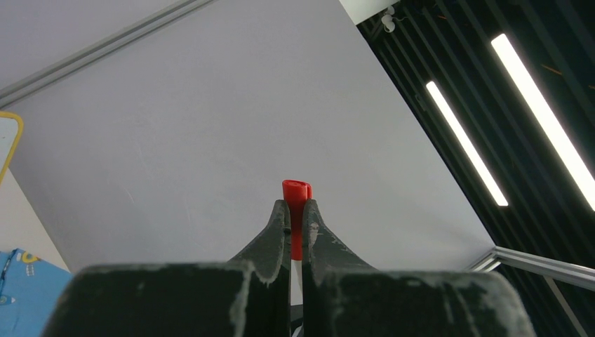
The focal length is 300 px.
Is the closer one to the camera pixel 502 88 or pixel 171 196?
pixel 171 196

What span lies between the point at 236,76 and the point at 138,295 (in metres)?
0.852

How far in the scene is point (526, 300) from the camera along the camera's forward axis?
9.655 ft

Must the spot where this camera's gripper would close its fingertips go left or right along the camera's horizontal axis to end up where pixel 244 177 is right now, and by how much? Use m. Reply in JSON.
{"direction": "left", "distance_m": 0.151}

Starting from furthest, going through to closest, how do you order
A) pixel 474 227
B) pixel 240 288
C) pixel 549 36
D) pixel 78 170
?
pixel 549 36
pixel 474 227
pixel 78 170
pixel 240 288

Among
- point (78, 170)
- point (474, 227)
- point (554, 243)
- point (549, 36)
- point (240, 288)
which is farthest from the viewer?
point (554, 243)

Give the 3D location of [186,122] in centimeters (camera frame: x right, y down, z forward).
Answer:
(-30.6, -12.4, 79.9)

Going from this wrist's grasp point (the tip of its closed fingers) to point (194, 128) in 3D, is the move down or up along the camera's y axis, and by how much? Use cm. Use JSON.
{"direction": "up", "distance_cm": 12.8}

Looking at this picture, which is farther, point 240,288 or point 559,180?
point 559,180

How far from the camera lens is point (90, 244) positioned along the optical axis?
2.447ft

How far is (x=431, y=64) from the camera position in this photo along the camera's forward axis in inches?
94.62

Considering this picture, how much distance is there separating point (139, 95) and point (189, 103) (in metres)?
0.130

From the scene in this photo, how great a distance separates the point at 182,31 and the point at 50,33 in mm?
296

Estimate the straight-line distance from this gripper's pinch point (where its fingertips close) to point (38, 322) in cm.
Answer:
64.1

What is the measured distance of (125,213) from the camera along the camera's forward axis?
30.00 inches

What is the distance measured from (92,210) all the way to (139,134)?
223 millimetres

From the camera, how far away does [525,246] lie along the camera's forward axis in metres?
2.525

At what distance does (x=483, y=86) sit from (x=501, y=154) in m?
0.545

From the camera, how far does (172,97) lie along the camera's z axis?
0.801 metres

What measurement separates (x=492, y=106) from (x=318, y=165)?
74.34 inches

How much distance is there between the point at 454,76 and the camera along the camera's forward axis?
2.280m

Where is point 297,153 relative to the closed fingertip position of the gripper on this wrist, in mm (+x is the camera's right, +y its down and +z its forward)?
(-10, -62, 672)

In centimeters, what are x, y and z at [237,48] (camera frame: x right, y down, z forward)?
(-17.8, -33.4, 83.1)

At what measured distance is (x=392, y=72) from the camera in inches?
112.36

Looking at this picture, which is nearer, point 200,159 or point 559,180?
point 200,159

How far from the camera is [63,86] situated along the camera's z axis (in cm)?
77.4

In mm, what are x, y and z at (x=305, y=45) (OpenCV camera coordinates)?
(9, -350, 852)
